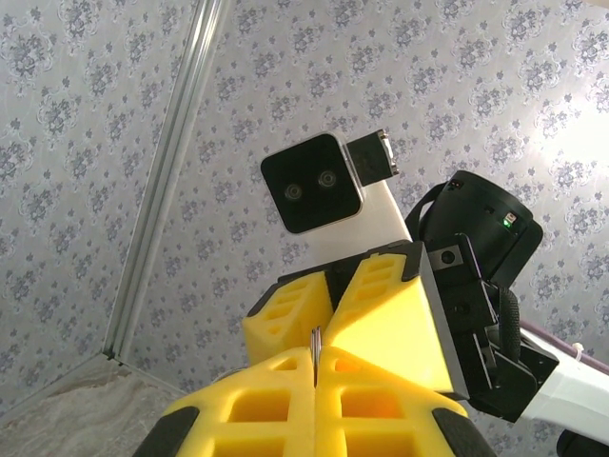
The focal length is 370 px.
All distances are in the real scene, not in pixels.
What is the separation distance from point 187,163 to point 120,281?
11.62 inches

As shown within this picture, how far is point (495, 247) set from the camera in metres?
0.223

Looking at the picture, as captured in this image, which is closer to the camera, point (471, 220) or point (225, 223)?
point (471, 220)

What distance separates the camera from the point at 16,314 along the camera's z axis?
564 millimetres

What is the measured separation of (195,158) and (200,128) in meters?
0.062

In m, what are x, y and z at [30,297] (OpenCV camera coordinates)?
(-0.436, 0.107, 0.578)

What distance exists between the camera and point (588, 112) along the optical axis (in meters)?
0.613

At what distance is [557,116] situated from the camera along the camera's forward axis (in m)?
0.623

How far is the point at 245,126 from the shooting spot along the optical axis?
733 millimetres

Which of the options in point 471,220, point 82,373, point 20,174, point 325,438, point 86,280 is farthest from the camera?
point 82,373

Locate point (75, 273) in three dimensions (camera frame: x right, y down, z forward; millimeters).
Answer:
(-413, 79, 655)

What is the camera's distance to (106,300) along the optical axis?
2.547ft

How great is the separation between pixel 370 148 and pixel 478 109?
0.567 metres

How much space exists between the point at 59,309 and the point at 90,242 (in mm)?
129

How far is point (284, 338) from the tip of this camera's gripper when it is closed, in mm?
19

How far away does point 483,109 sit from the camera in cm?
64.3

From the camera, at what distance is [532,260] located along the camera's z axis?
2.187 ft

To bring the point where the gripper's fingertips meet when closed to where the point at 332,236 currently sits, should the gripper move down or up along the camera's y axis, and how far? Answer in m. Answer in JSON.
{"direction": "up", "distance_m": 0.031}

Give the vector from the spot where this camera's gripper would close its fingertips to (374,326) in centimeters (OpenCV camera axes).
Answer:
(1.7, -0.8, 0.9)

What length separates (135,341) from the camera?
0.860 metres

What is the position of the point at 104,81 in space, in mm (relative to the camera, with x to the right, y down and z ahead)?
(-306, -220, 552)

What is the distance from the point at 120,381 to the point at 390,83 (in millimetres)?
781

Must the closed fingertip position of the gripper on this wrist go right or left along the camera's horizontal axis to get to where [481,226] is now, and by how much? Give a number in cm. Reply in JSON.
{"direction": "right", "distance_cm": 10.1}

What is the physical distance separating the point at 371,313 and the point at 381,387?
3.3 centimetres

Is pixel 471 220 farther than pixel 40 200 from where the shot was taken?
No

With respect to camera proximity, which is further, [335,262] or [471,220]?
[471,220]

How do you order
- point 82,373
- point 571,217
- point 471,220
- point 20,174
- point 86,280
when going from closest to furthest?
1. point 471,220
2. point 20,174
3. point 571,217
4. point 86,280
5. point 82,373
